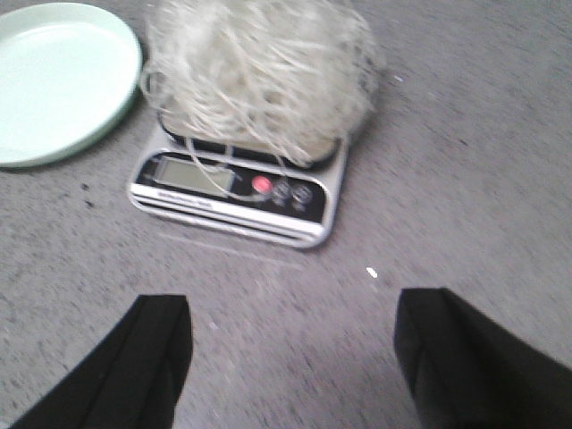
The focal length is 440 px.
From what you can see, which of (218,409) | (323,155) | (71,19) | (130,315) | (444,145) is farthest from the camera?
(71,19)

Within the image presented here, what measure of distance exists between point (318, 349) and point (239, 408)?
0.194 ft

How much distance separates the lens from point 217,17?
28.1 centimetres

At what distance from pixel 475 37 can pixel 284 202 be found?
0.26 metres

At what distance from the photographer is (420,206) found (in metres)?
0.33

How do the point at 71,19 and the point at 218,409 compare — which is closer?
the point at 218,409

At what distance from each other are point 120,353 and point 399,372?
0.23 metres

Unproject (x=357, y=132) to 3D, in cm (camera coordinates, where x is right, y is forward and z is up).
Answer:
(6.2, 36.6, 5.9)

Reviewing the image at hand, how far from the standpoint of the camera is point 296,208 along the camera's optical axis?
1.012ft

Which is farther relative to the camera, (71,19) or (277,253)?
(71,19)

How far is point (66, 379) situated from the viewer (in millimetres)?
76

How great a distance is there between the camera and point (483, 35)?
16.45 inches

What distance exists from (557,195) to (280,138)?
8.32 inches

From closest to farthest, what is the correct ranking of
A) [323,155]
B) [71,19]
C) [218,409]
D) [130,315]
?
[130,315], [218,409], [323,155], [71,19]

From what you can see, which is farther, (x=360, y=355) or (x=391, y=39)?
(x=391, y=39)

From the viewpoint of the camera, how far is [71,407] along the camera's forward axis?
0.231ft

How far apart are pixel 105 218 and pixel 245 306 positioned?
12.9 cm

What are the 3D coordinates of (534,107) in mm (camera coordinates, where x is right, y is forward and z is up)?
(211, 373, 81)

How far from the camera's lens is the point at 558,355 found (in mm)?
276

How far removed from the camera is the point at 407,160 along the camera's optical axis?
0.35 meters

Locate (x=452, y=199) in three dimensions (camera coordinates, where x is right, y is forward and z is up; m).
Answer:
(0.128, 0.333, 0.003)

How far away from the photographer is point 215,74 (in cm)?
28.8

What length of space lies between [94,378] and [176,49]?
10.44 inches
